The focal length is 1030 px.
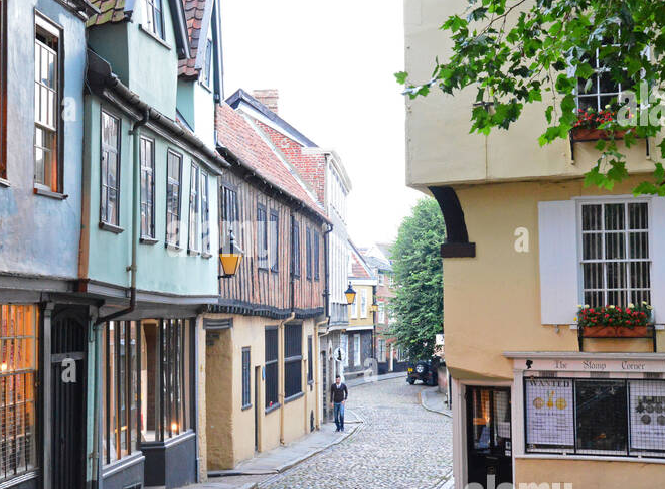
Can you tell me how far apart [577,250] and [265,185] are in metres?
14.0

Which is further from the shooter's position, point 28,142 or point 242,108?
point 242,108

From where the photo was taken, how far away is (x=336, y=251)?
5025 centimetres

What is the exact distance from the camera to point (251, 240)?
90.9ft

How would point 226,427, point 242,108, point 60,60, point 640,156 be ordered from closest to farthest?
1. point 60,60
2. point 640,156
3. point 226,427
4. point 242,108

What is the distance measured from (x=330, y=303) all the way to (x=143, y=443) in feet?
91.5

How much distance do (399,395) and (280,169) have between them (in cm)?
1980

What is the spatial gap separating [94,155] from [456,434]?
755 cm

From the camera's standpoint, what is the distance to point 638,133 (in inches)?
492

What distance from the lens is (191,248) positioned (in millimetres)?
20346

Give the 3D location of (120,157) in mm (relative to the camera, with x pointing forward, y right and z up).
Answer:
(16007, -3341, 1373)

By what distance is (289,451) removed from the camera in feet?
94.7

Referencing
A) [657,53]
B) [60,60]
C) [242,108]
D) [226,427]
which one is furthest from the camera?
[242,108]

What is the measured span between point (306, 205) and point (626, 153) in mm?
19880

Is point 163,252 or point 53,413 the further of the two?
point 163,252

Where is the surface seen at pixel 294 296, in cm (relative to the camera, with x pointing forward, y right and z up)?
(3333, -125, -168)

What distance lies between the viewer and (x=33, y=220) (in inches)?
489

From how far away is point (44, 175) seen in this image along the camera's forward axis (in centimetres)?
1308

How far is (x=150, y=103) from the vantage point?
57.4 ft

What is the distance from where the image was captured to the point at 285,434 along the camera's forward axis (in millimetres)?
31359

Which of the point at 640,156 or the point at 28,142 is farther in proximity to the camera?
the point at 640,156

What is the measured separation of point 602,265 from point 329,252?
27.7 meters

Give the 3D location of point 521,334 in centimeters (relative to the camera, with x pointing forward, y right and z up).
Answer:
(1648, 294, -142)
